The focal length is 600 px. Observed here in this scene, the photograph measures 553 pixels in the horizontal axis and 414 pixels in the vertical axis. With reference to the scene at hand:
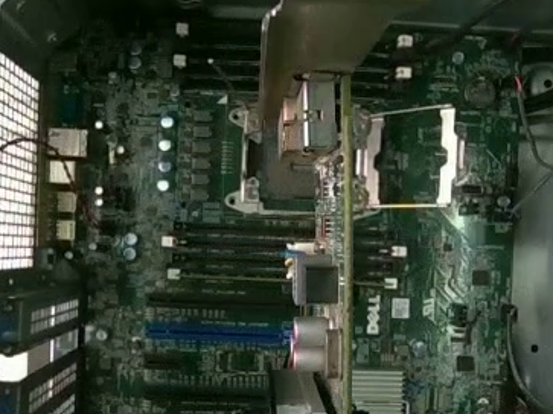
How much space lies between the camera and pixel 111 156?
0.396 m

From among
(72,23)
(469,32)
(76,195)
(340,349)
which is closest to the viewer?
(340,349)

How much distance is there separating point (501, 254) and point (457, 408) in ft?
0.355

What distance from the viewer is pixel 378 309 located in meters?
0.398

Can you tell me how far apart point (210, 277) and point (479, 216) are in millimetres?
184

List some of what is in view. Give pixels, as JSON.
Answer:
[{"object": "gpu", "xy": [338, 262]}]

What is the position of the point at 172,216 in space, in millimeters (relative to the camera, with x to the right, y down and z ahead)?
(-69, 7, 398)

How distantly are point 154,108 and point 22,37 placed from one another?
0.104 m

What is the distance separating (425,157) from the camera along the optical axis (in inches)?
16.01

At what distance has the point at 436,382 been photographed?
397 mm

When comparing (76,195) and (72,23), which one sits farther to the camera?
(76,195)

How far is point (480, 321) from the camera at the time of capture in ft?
1.315

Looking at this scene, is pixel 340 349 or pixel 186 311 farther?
pixel 186 311

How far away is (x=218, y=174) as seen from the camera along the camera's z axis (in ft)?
1.314

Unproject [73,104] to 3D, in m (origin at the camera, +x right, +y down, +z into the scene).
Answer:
(-0.132, -0.066, 0.395)

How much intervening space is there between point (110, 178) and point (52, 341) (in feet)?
0.383

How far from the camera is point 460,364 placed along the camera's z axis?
1.298ft

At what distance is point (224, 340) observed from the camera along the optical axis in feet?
1.287
